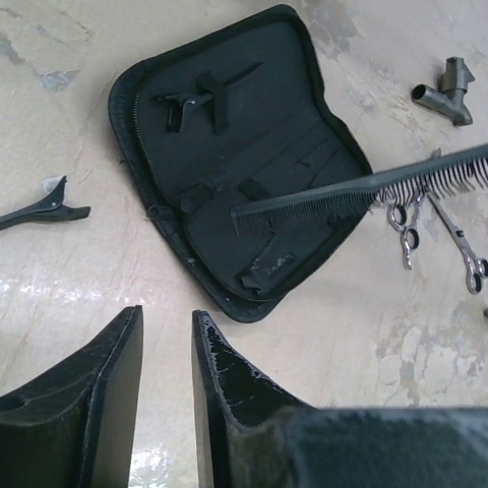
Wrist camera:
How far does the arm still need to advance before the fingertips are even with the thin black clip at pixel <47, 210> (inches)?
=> Around 3.9 in forward.
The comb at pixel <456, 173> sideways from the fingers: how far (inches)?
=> About 6.3 in to the right, I think.
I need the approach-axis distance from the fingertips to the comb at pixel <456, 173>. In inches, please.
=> Around 4.5 in to go.
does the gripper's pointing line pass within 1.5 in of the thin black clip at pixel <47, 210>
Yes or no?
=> No
